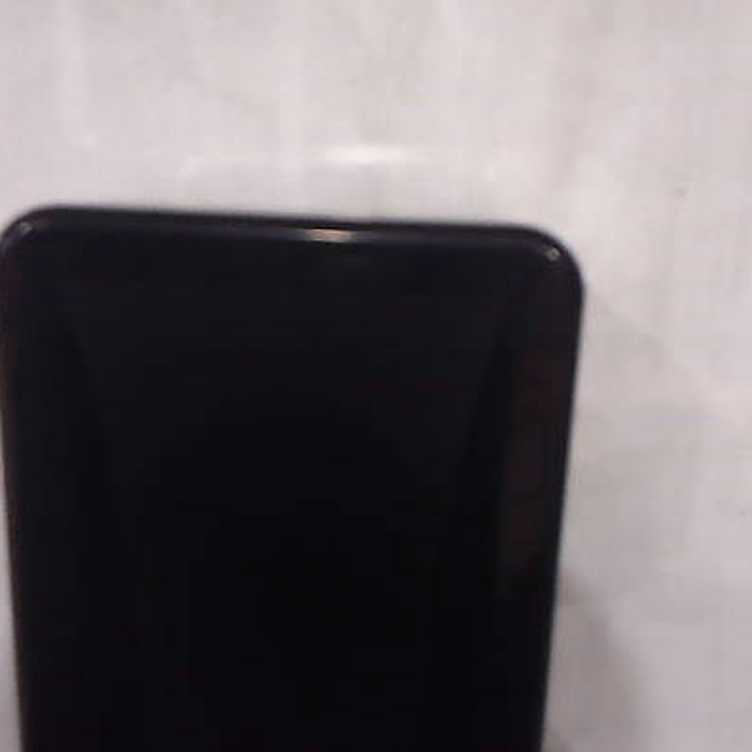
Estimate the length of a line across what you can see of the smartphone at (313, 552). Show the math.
Actual span: about 5.2 cm
Edge pixels: (11, 549), (556, 555)
Span in pixels = sqrt((556 - 11)^2 + (555 - 549)^2) = 545 px
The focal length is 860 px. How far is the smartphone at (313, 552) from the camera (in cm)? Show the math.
Depth = focal length * actual span / span in pixels = 860 * 5.2 / 545 = 8.2 cm
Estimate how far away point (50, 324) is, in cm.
7.8
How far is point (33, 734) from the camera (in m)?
0.085
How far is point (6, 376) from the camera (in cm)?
7.8
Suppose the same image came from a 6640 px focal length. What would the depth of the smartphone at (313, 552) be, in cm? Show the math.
Depth = focal length * actual span / span in pixels = 6640 * 5.2 / 545 = 63.4 cm
